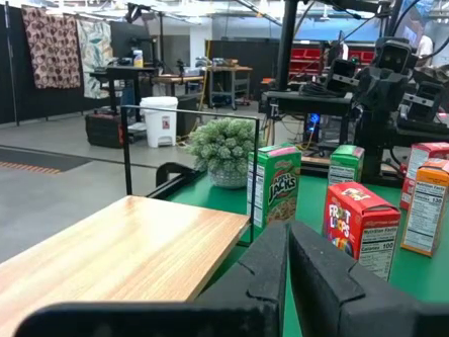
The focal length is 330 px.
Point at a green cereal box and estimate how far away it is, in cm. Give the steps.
Pixel: (346, 165)
Edge pixels: (330, 163), (362, 167)
Size in the image = sqrt((362 - 330)^2 + (167 - 163)^2) = 32 px
Real size: about 4.7 cm
Depth = focal length * real size / size in the image = 330 * 4.7 / 32 = 48.5 cm
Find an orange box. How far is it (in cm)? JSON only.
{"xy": [438, 170], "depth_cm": 41.5}
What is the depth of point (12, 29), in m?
4.51
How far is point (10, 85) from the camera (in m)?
4.61
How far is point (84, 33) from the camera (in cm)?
533.8
